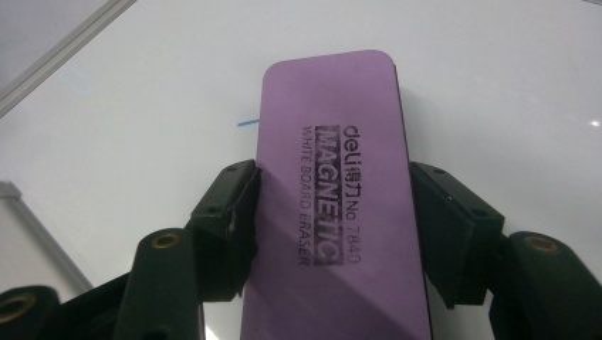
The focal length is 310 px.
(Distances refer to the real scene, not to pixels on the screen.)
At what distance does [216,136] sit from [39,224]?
0.314 ft

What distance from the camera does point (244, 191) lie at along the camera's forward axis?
3.07 inches

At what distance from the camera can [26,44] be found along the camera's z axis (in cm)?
22.5

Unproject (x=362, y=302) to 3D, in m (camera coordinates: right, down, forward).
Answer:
(0.015, 0.032, 0.073)

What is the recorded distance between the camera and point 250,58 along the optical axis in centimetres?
16.7

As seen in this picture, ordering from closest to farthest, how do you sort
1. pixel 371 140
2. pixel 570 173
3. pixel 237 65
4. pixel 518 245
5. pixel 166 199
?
pixel 518 245, pixel 371 140, pixel 570 173, pixel 166 199, pixel 237 65

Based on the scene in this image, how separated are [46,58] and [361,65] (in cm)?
23.3

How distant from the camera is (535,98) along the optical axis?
12.8 centimetres

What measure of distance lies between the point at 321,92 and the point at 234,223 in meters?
0.049

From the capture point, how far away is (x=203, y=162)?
145 mm

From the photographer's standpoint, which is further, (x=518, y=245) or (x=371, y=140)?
(x=371, y=140)

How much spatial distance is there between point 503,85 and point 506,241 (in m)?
0.096

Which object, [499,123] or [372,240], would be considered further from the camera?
[499,123]

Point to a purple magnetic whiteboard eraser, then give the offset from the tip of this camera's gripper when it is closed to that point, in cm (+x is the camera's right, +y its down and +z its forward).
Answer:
(334, 176), offset (0.0, -0.5, -2.8)

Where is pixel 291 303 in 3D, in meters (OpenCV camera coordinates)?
(-0.002, 0.033, 0.076)

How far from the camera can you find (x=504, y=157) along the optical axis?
0.120 metres

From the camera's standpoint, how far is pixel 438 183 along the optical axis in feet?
0.254

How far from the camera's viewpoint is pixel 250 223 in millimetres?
81
